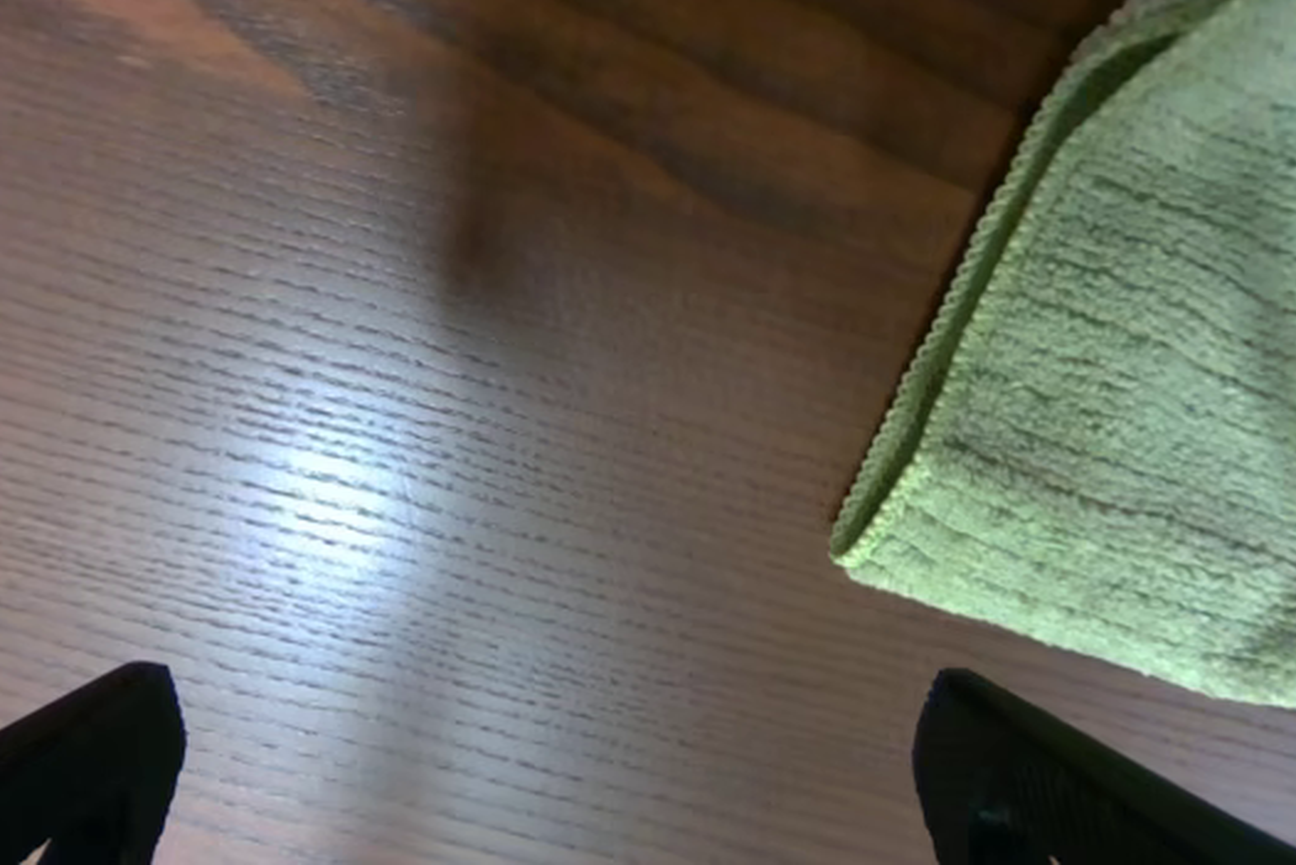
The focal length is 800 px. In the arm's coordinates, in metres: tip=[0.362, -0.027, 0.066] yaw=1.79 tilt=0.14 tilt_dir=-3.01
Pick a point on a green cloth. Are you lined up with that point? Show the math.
Green cloth: at (1085, 506)
Where the gripper would land: (532, 472)
Error right in the picture ≈ 0.107 m
Error up in the picture ≈ 0.000 m
Picture right, in the arm's axes = (cos(yaw), sin(yaw)) = (cos(1.79), sin(1.79)) = (-0.217, 0.976)
Picture up, in the arm's axes = (-sin(yaw), cos(yaw)) = (-0.976, -0.217)
Move = error right × picture right + error up × picture up = 0.107 × (-0.217, 0.976) + 0.000 × (-0.976, -0.217) = (-0.023, 0.104) m
Target = tip + move = (0.362, -0.027) + (-0.023, 0.104) = (0.339, 0.077) m
Length of the move = √((-0.023)² + 0.104²) = 0.107 m
Lined up (within 0.02 m)? 0.107 ≥ 0.02, so no
